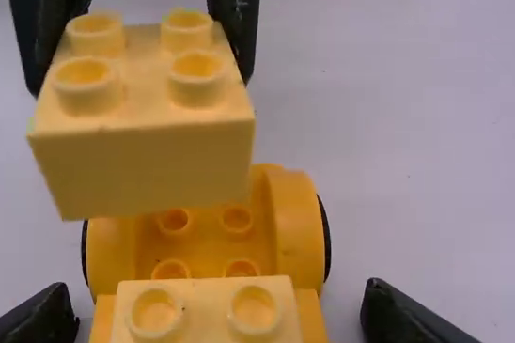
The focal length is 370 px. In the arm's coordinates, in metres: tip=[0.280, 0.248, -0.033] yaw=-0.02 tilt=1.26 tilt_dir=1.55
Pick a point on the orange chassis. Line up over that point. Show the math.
Orange chassis: at (292, 228)
Where the gripper would land: (218, 301)
Gap right in the picture ≈ 0.017 m
Gap up in the picture ≈ 0.007 m
Picture right, in the arm's axes = (cos(yaw), sin(yaw)) = (cos(-0.02), sin(-0.02)) = (1.000, -0.020)
Picture up, in the arm's axes = (-sin(yaw), cos(yaw)) = (0.020, 1.000)
Move = gap right × picture right + gap up × picture up = 0.017 × (1.000, -0.020) + 0.007 × (0.020, 1.000) = (0.017, 0.007) m
Target = tip + move = (0.280, 0.248) + (0.017, 0.007) = (0.297, 0.255) m
Length of the move = √(0.017² + 0.007²) = 0.018 m
Lined up before moving (within 0.02 m)? 0.018 < 0.02, so yes
